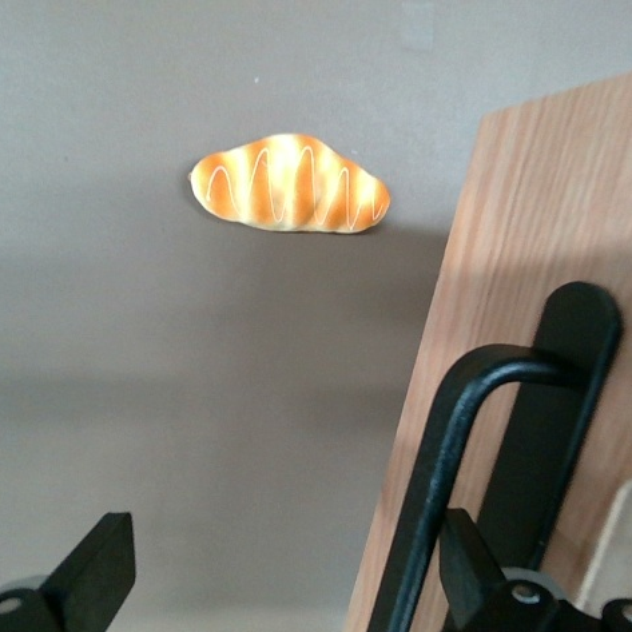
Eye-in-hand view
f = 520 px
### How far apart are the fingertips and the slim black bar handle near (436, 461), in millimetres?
Distance from the claw tips to the slim black bar handle near (436, 461) is estimated at 53 mm.

